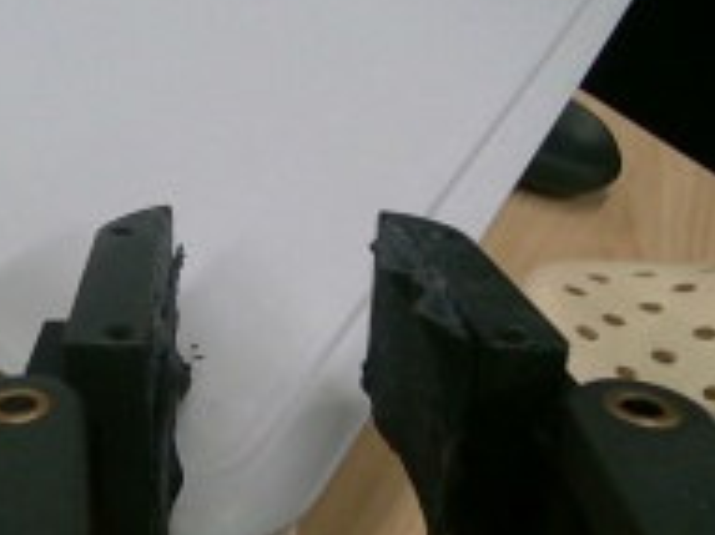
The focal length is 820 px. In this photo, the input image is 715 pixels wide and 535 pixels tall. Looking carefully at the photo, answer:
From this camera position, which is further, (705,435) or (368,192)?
(368,192)

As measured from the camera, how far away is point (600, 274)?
37.2 centimetres

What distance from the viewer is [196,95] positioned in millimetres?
148

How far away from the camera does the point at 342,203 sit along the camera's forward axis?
144 millimetres

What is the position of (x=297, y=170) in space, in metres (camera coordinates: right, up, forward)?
(-0.011, 0.017, 0.145)

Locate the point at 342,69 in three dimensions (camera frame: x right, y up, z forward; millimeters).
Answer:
(-4, 41, 172)

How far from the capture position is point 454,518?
8.0cm

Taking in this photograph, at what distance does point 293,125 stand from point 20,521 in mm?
110

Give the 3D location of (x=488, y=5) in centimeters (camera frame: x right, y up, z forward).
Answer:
(3.2, 6.6, 21.6)

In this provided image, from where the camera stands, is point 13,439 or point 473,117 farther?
point 473,117

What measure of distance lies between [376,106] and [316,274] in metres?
0.052

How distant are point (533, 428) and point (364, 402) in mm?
40

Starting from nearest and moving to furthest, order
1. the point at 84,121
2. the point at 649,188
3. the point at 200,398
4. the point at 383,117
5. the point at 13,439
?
the point at 13,439
the point at 200,398
the point at 84,121
the point at 383,117
the point at 649,188

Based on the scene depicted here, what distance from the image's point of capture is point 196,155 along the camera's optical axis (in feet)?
0.452

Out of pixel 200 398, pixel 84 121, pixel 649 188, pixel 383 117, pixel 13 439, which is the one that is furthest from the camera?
pixel 649 188

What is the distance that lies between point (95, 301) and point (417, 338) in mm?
33

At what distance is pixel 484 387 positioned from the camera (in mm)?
75

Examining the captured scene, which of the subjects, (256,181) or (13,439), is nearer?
(13,439)

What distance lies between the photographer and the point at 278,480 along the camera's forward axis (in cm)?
10.2

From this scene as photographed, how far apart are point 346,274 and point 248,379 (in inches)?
1.13

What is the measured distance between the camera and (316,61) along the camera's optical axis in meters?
0.170

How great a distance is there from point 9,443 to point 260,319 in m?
0.060

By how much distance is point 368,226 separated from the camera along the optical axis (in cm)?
14.2
